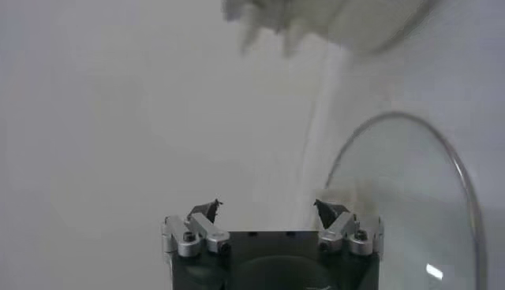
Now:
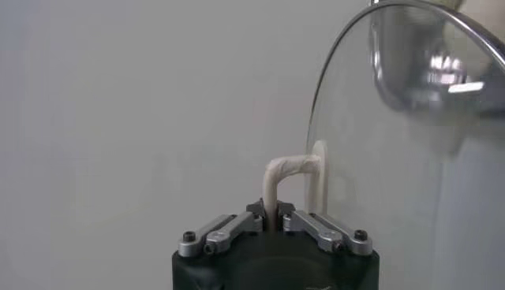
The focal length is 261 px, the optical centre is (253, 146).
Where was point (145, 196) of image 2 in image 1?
[31, 106]
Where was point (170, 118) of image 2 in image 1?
[71, 35]
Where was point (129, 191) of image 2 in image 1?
[14, 98]
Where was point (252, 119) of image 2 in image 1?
[150, 52]
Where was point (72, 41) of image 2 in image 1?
out of view
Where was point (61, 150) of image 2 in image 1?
out of view
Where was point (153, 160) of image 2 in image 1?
[46, 72]
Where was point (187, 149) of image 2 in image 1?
[83, 68]
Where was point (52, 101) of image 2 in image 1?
out of view
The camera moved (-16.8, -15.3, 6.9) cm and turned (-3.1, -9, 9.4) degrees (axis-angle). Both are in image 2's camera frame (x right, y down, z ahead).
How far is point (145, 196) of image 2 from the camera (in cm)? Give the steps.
Match in image 1: (31, 106)
Lens distortion: small
With the camera's turn undone = (31, 106) rotated by (3.1, 9, -9.4) degrees = (89, 127)
Parallax in y = 127 − 196 = -69 px
Pixels from centre = 127 − 146 = -19 px
Depth = (focal length × move down − pixels from centre × move ahead) / parallax = (261 × (-15.3) − (-19) × 6.9) / (-69) = (-3993.3 − (-131.1)) / (-69) = -3862.2 / (-69) = 56.0 cm
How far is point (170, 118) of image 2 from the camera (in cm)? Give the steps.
Match in image 1: (71, 35)
Lens distortion: small
With the camera's turn undone = (71, 35) rotated by (3.1, 9, -9.4) degrees = (108, 55)
Parallax in y = 55 − 118 = -63 px
Pixels from centre = 55 − 146 = -91 px
Depth = (focal length × move down − pixels from centre × move ahead) / parallax = (261 × (-15.3) − (-91) × 6.9) / (-63) = (-3993.3 − (-627.9)) / (-63) = -3365.4 / (-63) = 53.4 cm
